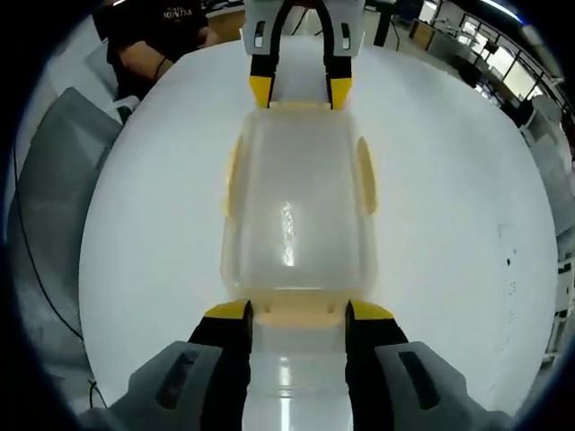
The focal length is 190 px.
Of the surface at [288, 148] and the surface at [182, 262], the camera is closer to the surface at [182, 262].
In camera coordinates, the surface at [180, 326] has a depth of 0.113 m.
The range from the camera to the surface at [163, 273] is 0.126 m.
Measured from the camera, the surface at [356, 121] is 0.174 m away.
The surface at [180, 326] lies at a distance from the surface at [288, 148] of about 0.175 m.
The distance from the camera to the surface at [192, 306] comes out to 0.119 m.
